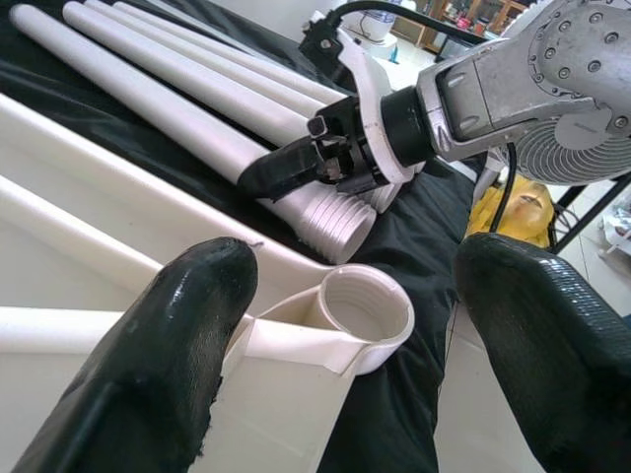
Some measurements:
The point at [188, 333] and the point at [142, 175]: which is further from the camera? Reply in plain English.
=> It would be the point at [142, 175].
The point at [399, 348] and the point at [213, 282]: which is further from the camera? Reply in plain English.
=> It would be the point at [399, 348].
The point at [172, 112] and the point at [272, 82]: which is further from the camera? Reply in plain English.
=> It would be the point at [272, 82].
